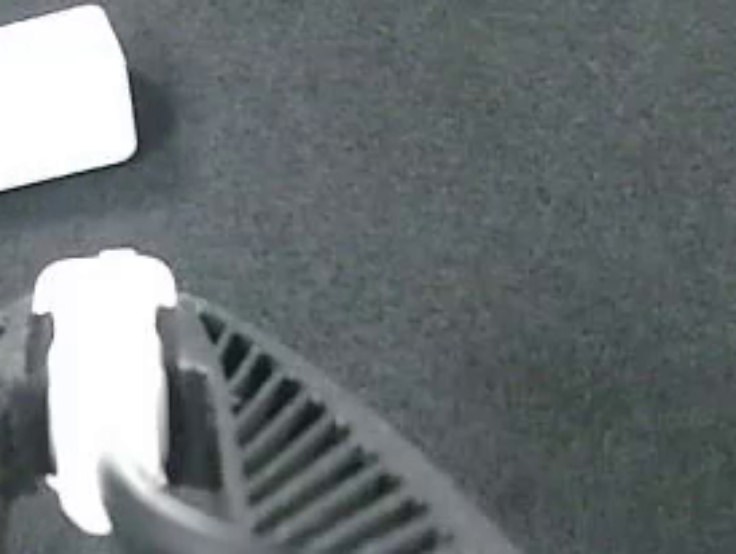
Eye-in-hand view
Of the pair the small plug seen at (103, 420) and the spot at pixel (646, 437), the one farther out is the spot at pixel (646, 437).
The spot at pixel (415, 278) lies at roughly 228 mm from the camera.
The loose plug seen at (12, 111) has a depth from the camera of 227 mm.
When the spot at pixel (210, 549) and the spot at pixel (498, 326) are compared by distance to the camera, the closer is the spot at pixel (210, 549).
The distance separating the spot at pixel (415, 278) and the small plug seen at (103, 420) is roughly 113 mm.
By my estimate, the spot at pixel (68, 334) is 130 mm from the camera.
The spot at pixel (132, 369) lies at roughly 126 mm from the camera.
